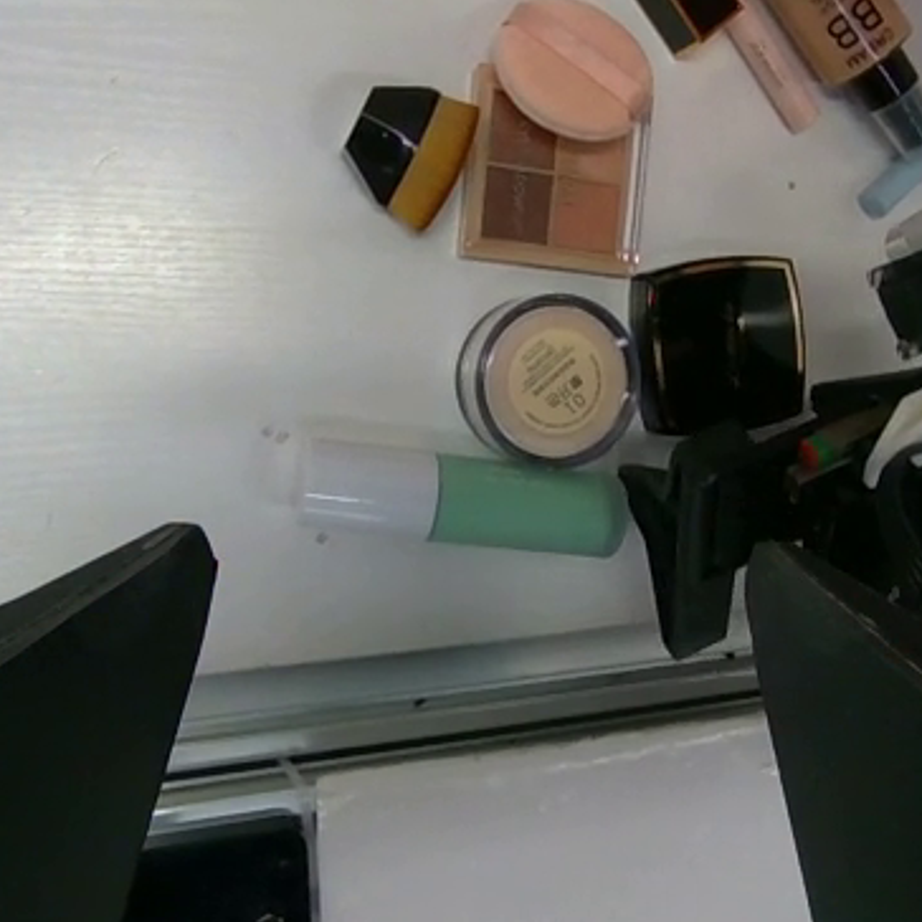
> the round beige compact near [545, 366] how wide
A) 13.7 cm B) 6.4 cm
B
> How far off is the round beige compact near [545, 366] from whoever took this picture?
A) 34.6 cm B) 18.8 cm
A
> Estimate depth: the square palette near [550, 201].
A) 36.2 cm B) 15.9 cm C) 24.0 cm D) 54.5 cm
A
